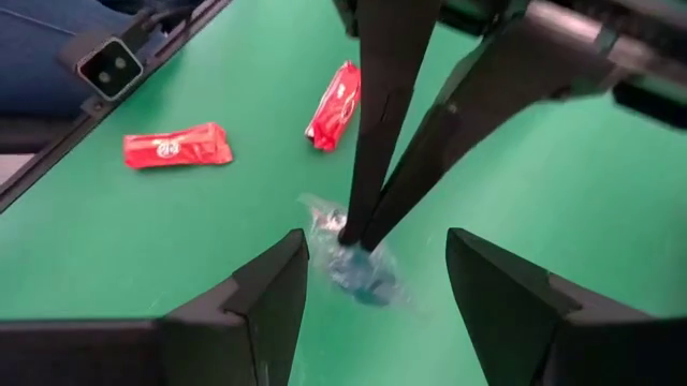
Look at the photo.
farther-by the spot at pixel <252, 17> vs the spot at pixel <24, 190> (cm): 6.7
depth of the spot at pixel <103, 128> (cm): 30.9
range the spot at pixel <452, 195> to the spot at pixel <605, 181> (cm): 13.9
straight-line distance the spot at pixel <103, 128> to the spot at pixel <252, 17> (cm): 17.8
